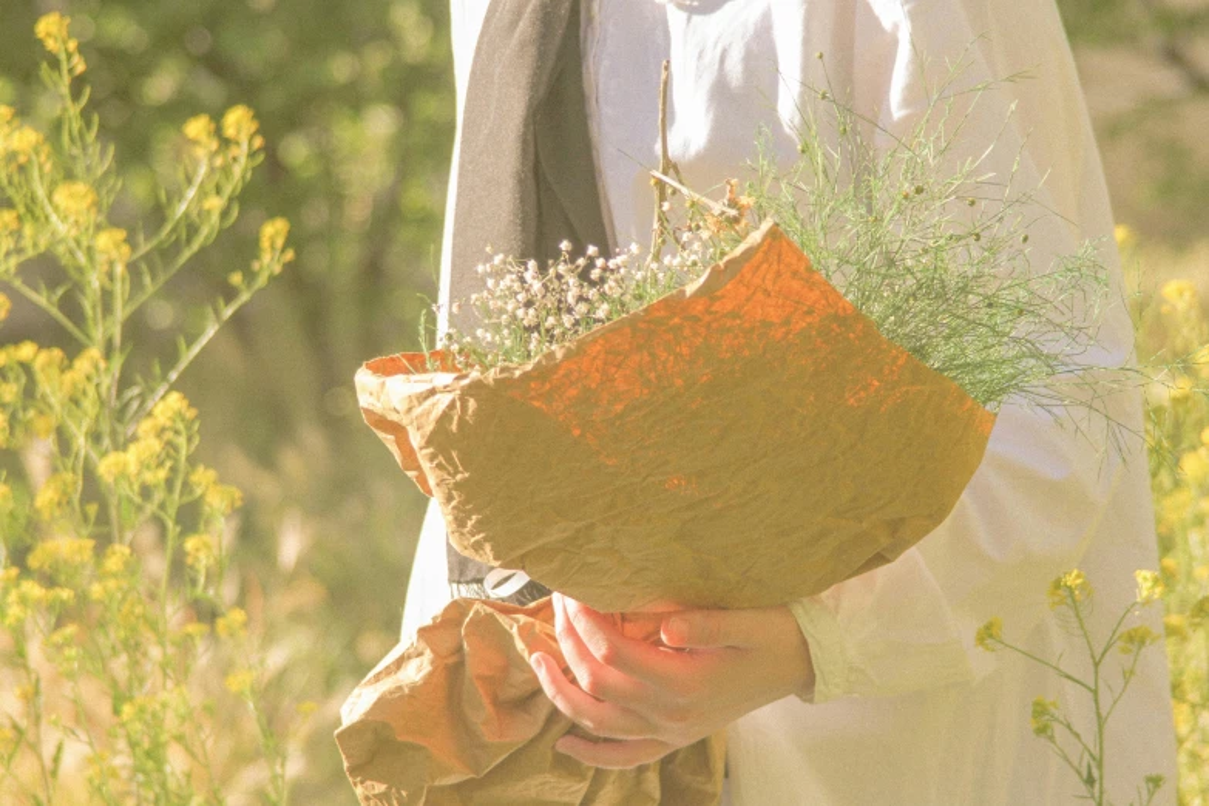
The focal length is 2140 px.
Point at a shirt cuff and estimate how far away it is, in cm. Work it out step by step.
Position in the image: (822, 650)
Endpoints: (811, 596), (833, 698)
Apparent size = sqrt((833 - 811)^2 + (698 - 596)^2) = 104 px
Physical size ≈ 6.7 cm
Depth = focal length * physical size / apparent size = 2140 * 6.7 / 104 = 137.9 cm
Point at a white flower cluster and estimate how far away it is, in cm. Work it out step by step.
Position in the image: (565, 297)
Endpoints: (445, 337), (714, 250)
Apparent size = sqrt((714 - 445)^2 + (337 - 250)^2) = 283 px
Physical size ≈ 16.7 cm
Depth = focal length * physical size / apparent size = 2140 * 16.7 / 283 = 126.3 cm
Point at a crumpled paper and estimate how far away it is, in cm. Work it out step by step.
Position in the image: (690, 447)
Endpoints: (399, 460), (992, 423)
Apparent size = sqrt((992 - 399)^2 + (460 - 423)^2) = 594 px
Physical size ≈ 34.3 cm
Depth = focal length * physical size / apparent size = 2140 * 34.3 / 594 = 123.6 cm
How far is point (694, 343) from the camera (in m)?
1.189
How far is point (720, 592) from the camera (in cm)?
133.1
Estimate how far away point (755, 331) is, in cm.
119.6
